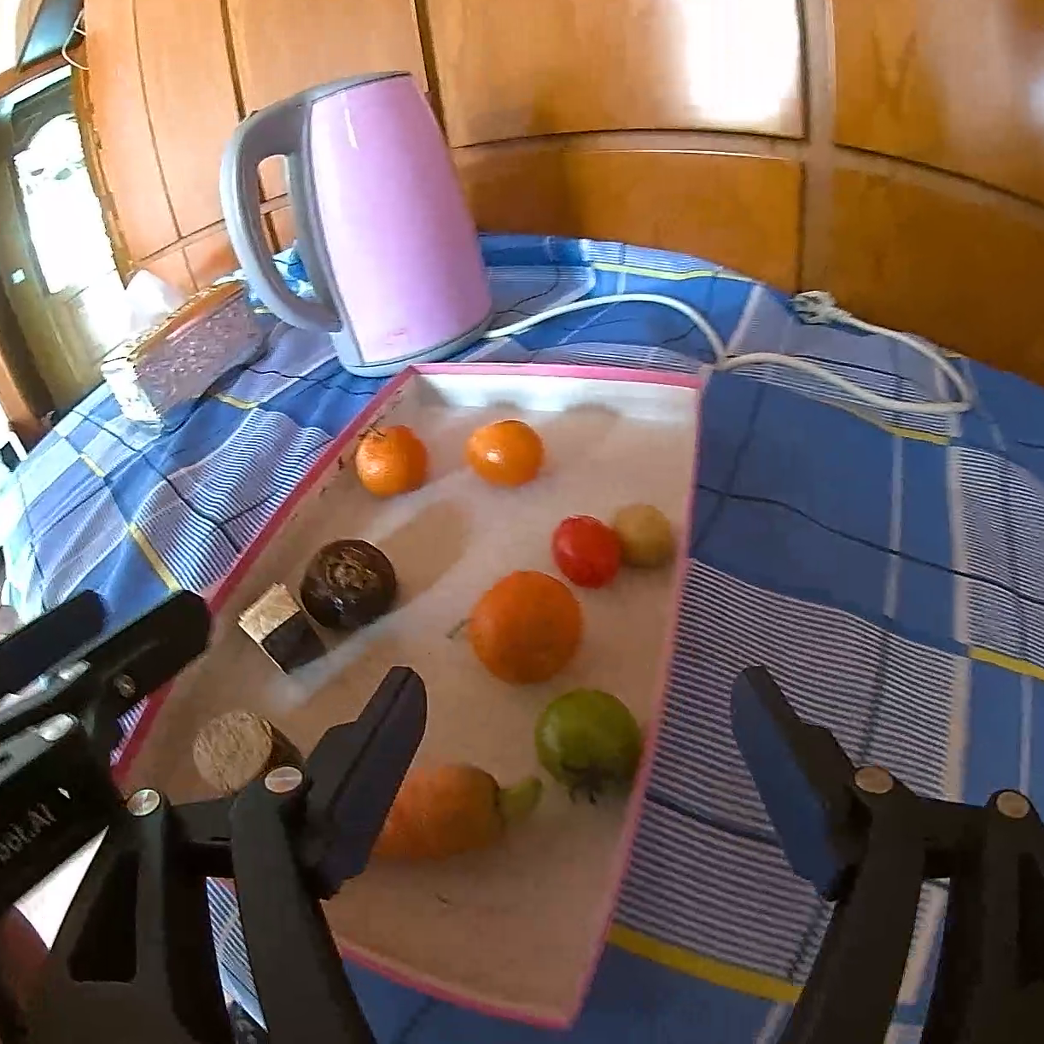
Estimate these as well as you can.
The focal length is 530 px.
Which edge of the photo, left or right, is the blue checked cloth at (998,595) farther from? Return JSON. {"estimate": "left"}
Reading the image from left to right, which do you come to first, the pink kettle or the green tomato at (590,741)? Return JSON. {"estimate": "the pink kettle"}
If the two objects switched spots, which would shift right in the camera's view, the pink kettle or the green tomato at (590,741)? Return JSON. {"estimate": "the pink kettle"}
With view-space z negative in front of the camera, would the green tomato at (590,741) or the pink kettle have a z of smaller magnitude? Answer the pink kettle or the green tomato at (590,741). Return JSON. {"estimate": "the green tomato"}
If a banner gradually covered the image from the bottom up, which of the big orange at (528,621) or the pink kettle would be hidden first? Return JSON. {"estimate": "the big orange"}
